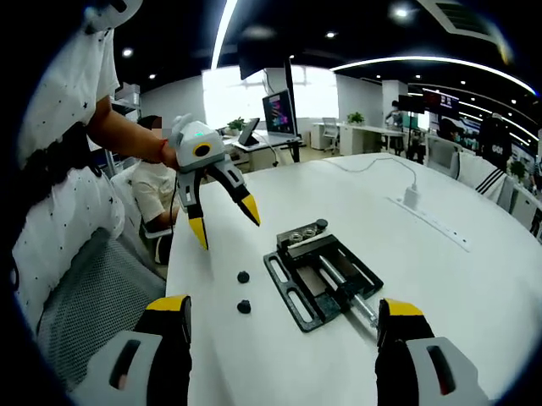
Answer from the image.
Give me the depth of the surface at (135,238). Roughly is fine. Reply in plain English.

As far as I can tell, the surface at (135,238) is 27 centimetres from the camera.

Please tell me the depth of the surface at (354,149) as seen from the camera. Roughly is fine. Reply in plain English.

The range from the camera to the surface at (354,149) is 322 centimetres.

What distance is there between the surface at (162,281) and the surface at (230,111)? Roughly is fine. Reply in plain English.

Measured point to point, the surface at (162,281) and the surface at (230,111) are 436 centimetres apart.

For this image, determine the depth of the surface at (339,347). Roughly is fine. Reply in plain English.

The depth of the surface at (339,347) is 16 centimetres.

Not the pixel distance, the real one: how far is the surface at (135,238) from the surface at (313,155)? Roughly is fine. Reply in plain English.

Going straight from the surface at (135,238) to the surface at (313,155) covers 394 centimetres.

